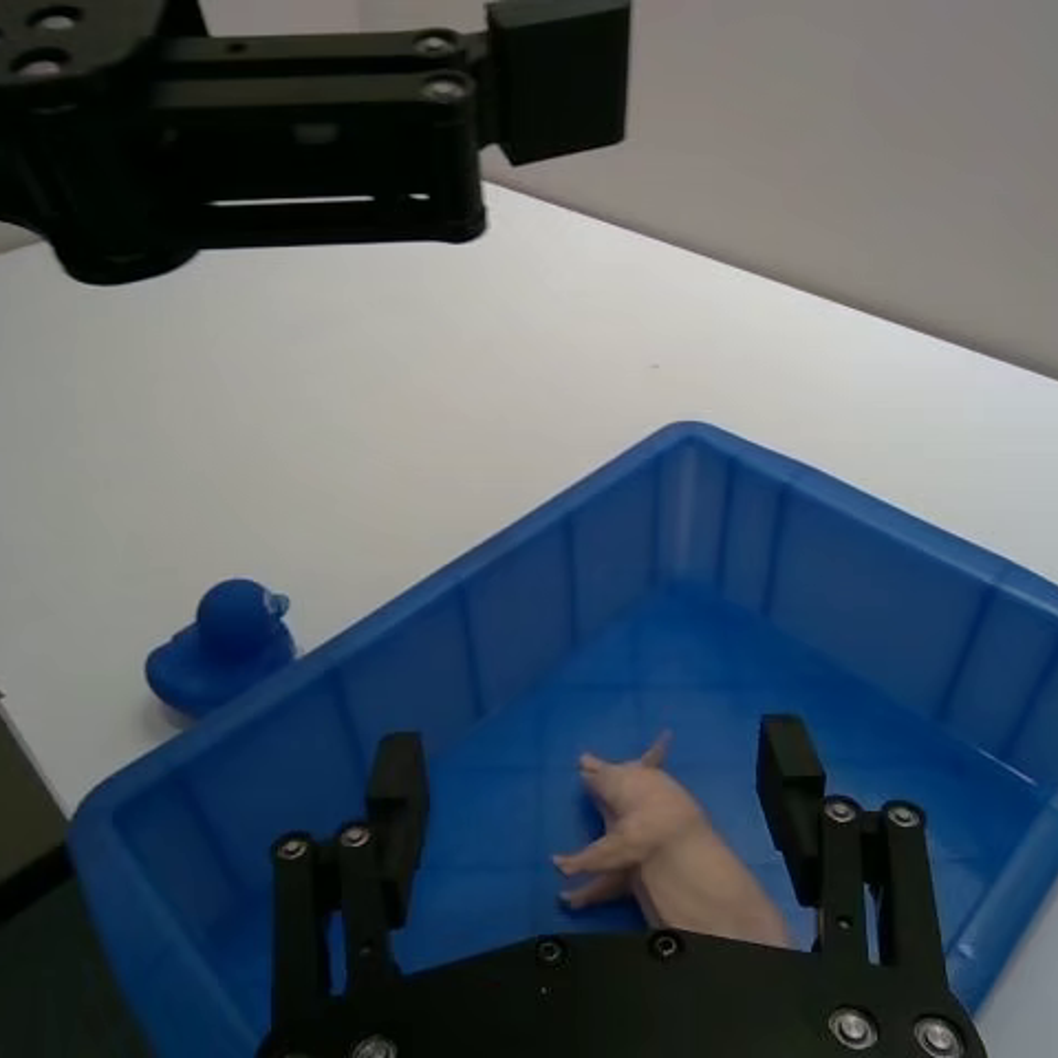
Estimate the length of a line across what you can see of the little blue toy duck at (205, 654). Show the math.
Real span ≈ 5.6 cm
Endpoints: (153, 689), (287, 600)
Span in the image = √((287 - 153)² + (689 - 600)²) = 161 px
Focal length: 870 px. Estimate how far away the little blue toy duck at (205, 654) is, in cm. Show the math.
Distance = focal length · real span / span in the image = 870 · 5.6 / 161 = 30.3 cm
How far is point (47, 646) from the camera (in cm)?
35.3
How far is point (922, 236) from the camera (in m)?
0.502
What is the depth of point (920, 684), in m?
0.299
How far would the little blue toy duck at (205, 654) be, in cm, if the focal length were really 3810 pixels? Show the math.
Distance = focal length · real span / span in the image = 3810 · 5.6 / 161 = 132.5 cm
